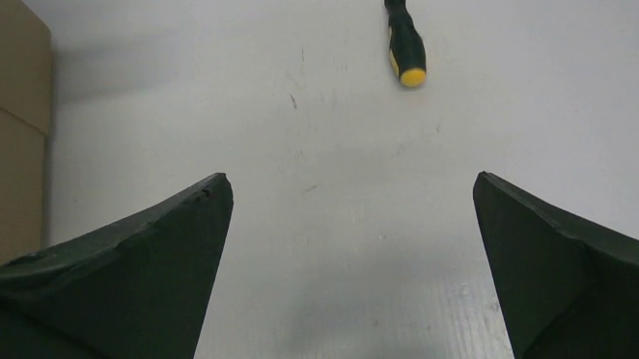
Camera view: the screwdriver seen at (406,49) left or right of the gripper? Right
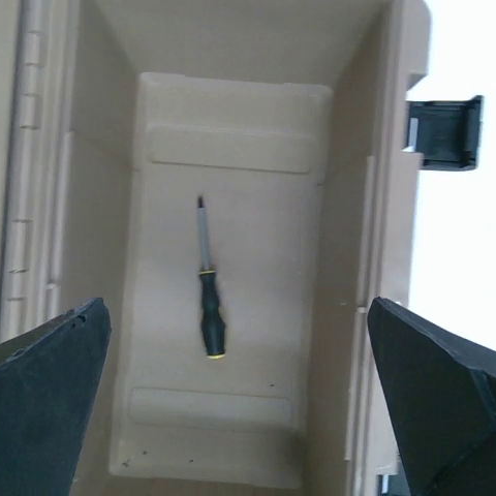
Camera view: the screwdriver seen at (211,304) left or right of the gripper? Left
